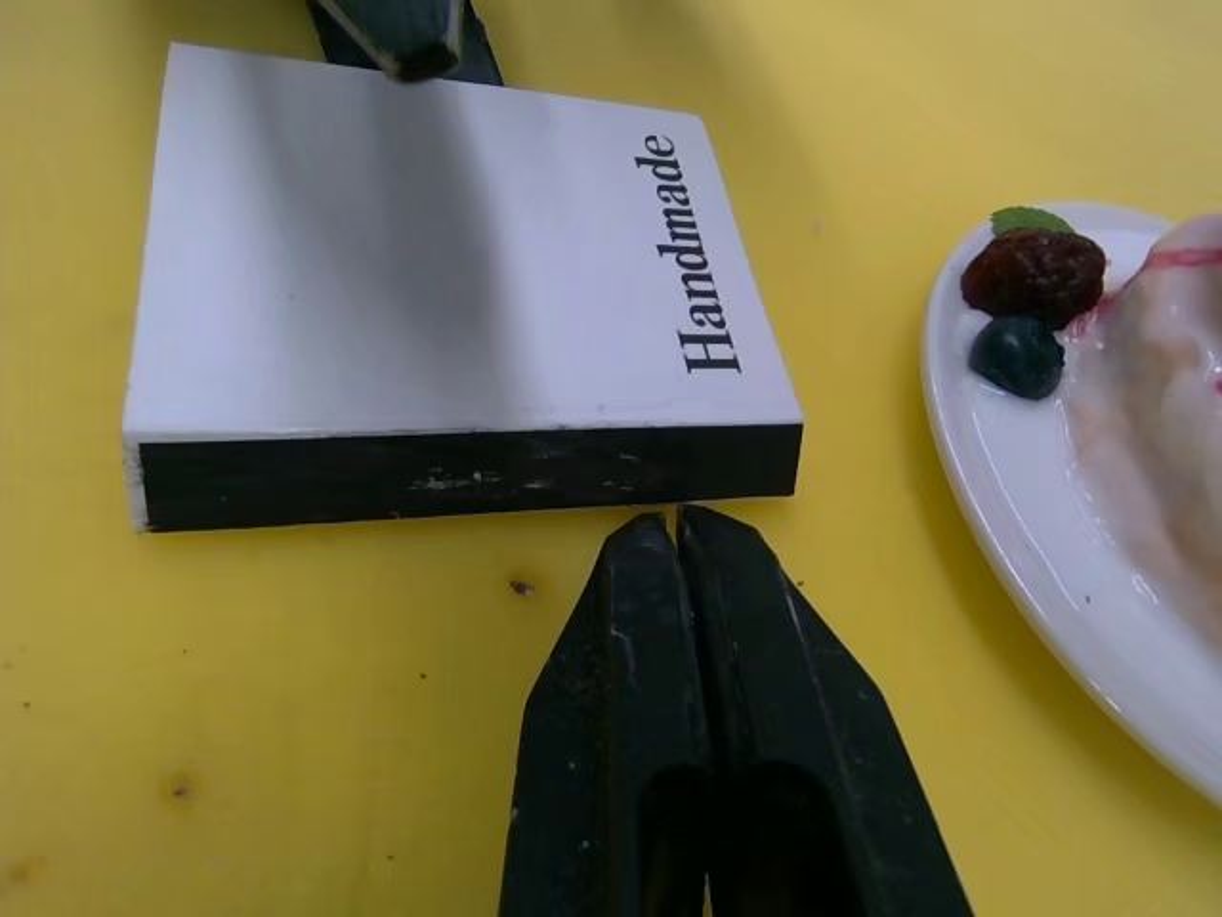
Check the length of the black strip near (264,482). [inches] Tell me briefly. 3.2 in.
